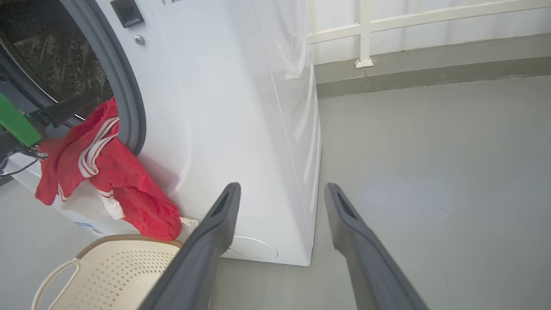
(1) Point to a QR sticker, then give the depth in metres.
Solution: Not in frame
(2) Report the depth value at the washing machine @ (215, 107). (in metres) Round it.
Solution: 0.18 m
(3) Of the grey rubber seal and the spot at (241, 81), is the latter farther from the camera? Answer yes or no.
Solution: No
